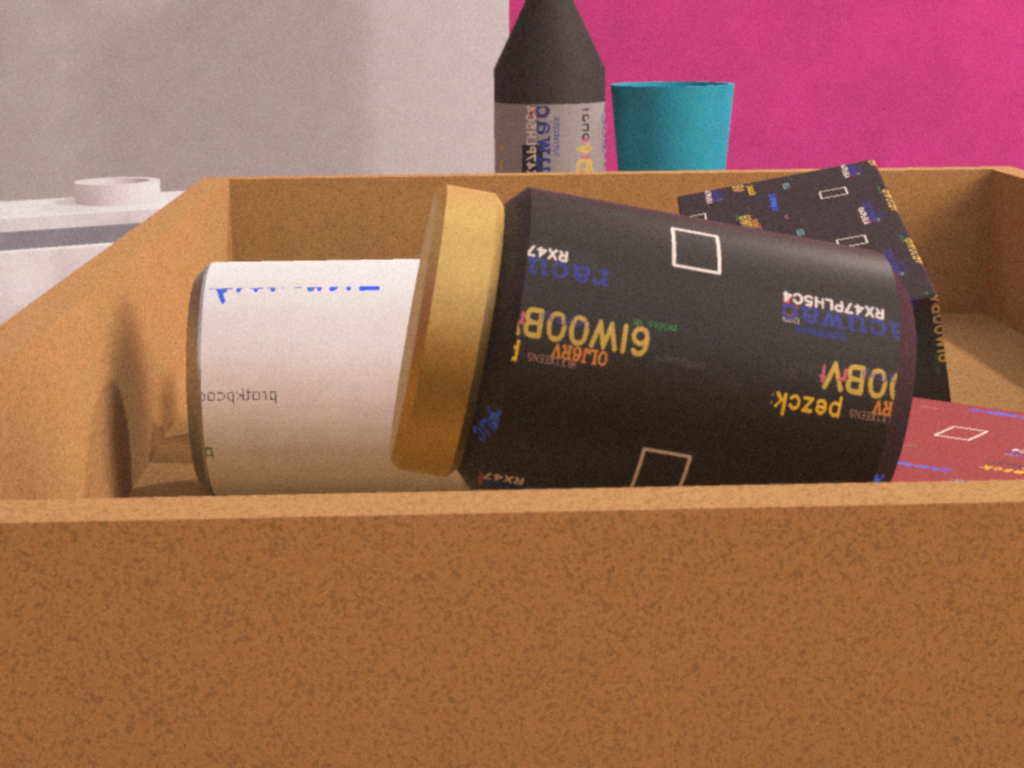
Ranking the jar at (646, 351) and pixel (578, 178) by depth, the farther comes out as pixel (578, 178).
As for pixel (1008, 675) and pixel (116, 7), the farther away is pixel (116, 7).
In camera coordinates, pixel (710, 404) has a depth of 367 mm.
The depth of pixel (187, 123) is 4110 mm.
